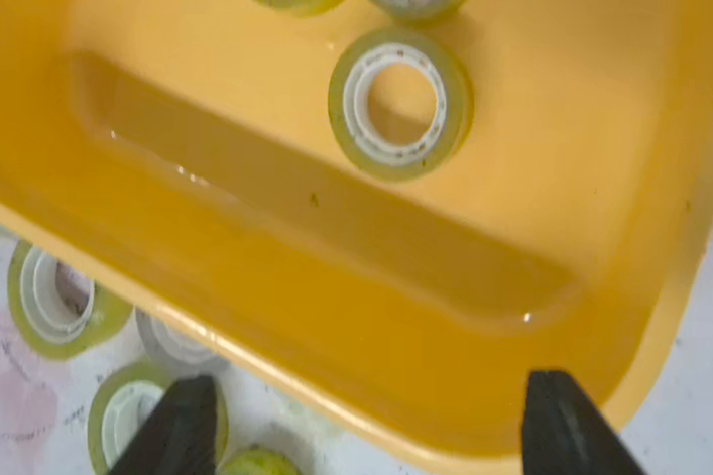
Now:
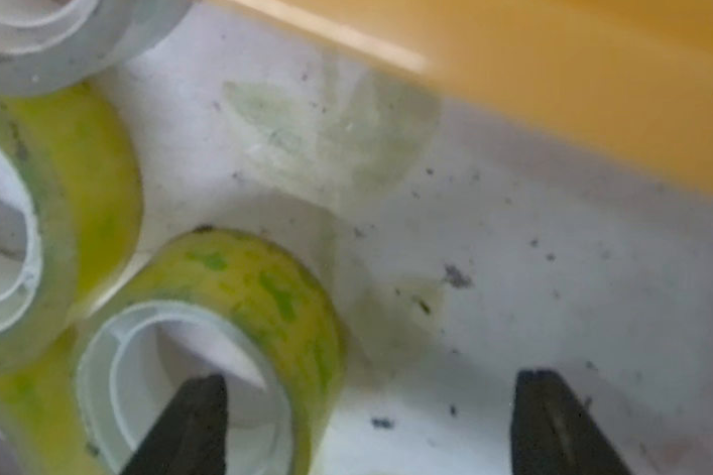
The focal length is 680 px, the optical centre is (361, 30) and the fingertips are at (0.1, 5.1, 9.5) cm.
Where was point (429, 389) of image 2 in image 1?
out of view
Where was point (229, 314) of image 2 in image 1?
out of view
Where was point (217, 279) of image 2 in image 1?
[259, 470]
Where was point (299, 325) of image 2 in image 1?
out of view
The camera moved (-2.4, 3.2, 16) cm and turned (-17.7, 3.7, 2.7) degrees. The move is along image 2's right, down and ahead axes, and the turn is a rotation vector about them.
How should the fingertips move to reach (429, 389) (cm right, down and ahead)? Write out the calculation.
In image 1: out of view, so can't triangulate
Depth by eye ≈ 11.1 cm
Right of the camera ≈ 1.1 cm
Down from the camera ≈ 5.5 cm
From the fingertips = (right, down, depth) − fingertips = (1.1, 5.5, 11.1) − (0.1, 5.1, 9.5) = (1.0, 0.4, 1.6) cm
Would closing now pinch that exact spot? maybe
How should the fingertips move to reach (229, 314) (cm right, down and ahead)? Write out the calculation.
In image 1: out of view, so can't triangulate
Depth by eye ≈ 9.6 cm
Right of the camera ≈ -1.9 cm
Down from the camera ≈ 3.7 cm
From the fingertips = (right, down, depth) − fingertips = (-1.9, 3.7, 9.6) − (0.1, 5.1, 9.5) = (-2.0, -1.4, 0.1) cm
Would closing now pinch that exact spot? maybe
